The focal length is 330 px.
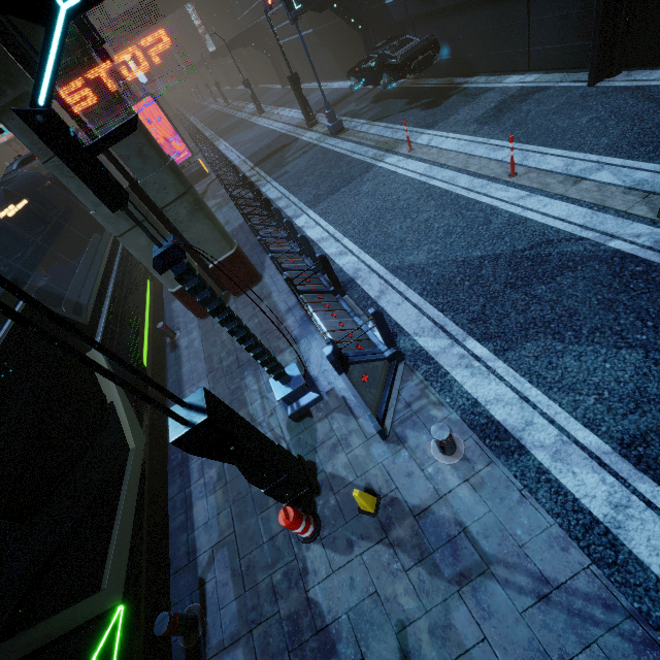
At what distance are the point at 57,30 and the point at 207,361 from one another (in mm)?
6501

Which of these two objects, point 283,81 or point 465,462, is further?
point 283,81

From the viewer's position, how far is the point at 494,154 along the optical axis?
8891 mm

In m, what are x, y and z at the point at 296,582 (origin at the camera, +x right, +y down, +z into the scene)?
(-0.44, 3.30, 4.32)

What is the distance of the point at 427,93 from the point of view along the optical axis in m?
14.0

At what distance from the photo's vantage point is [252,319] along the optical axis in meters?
8.64

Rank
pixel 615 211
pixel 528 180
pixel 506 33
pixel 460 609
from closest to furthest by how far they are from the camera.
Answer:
pixel 460 609 → pixel 615 211 → pixel 528 180 → pixel 506 33

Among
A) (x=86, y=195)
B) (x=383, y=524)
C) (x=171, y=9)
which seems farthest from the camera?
(x=171, y=9)

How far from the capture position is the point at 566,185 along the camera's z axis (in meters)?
6.93

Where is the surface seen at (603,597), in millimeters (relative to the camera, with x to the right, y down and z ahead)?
(2615, 2556, 3152)

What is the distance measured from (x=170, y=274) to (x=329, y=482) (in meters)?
6.61

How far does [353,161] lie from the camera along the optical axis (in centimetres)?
1264

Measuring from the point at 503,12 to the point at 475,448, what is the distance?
1405 centimetres

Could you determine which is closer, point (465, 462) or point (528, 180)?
point (465, 462)

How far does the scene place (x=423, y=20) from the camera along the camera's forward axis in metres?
13.8

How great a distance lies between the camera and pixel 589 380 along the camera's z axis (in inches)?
173

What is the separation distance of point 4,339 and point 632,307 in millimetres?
9461

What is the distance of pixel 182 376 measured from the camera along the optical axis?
8.30 m

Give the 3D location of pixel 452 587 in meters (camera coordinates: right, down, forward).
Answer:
(1.35, 2.85, 3.65)

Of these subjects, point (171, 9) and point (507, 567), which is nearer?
point (507, 567)

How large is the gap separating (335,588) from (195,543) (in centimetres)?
251

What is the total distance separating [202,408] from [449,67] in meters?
17.2

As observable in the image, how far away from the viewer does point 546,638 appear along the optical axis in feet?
10.3
